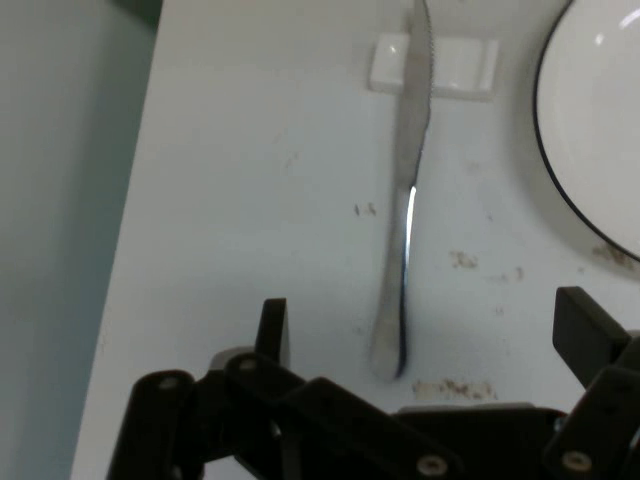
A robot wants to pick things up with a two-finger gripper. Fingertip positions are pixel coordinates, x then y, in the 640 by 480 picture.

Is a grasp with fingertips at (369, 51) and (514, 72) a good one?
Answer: Yes

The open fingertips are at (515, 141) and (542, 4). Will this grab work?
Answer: No

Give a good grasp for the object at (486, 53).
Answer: [[423, 117], [450, 12]]

